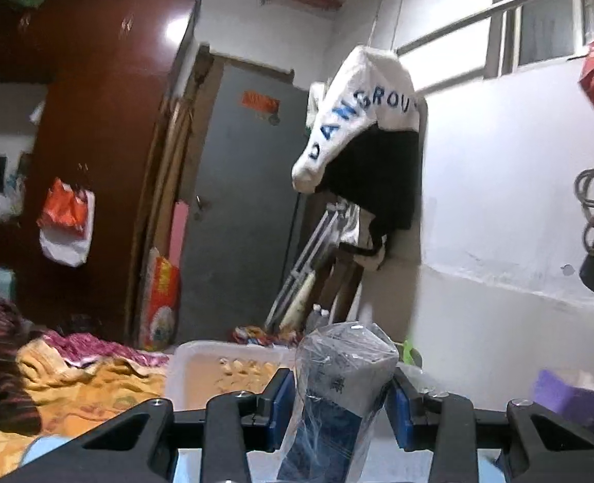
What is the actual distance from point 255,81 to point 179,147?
72.1cm

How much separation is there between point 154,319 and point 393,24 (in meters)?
2.338

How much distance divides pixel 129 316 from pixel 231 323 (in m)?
0.768

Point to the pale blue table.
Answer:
(261, 465)

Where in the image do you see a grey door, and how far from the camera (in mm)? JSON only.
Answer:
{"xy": [240, 213], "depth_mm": 2732}

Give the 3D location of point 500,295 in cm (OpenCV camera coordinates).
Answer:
(56.0, 13.9, 94.7)

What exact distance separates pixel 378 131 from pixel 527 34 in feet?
2.296

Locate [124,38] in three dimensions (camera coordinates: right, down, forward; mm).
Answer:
(-1128, -1325, 2041)

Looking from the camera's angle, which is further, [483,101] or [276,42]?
[276,42]

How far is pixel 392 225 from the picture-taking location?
141.3 cm

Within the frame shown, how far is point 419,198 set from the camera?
1411mm

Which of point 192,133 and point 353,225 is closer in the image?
point 353,225

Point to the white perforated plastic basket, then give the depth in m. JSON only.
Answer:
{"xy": [215, 357], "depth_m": 0.381}

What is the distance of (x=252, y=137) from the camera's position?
8.855ft

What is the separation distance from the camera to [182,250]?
2.622m

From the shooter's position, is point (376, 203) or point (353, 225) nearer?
point (376, 203)

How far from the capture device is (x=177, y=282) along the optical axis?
2562 millimetres

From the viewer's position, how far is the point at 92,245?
83.62 inches

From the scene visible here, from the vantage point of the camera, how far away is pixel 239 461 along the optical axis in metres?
0.066

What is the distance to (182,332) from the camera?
2635 mm
